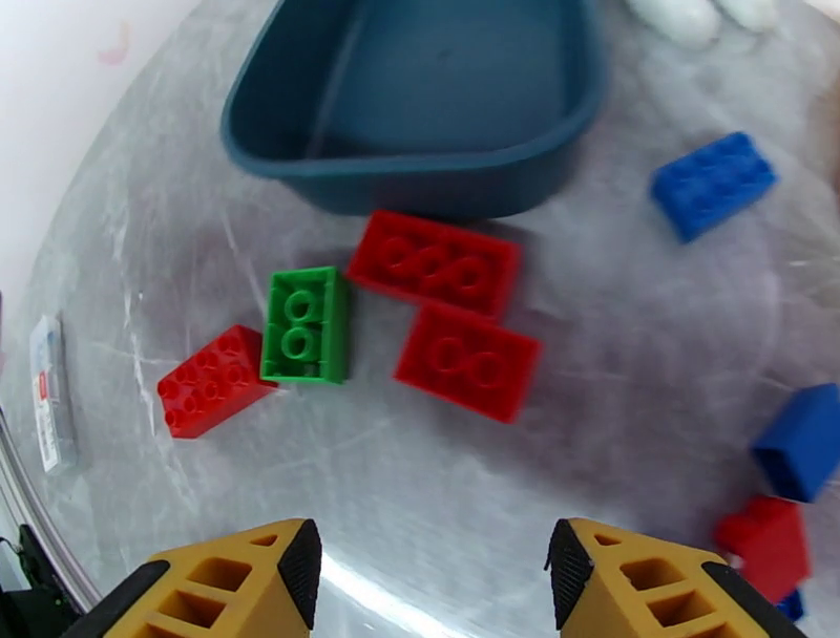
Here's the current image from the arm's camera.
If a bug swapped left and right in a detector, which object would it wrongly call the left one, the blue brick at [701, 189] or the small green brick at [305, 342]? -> The blue brick
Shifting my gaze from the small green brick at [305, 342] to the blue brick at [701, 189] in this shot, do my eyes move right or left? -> Right
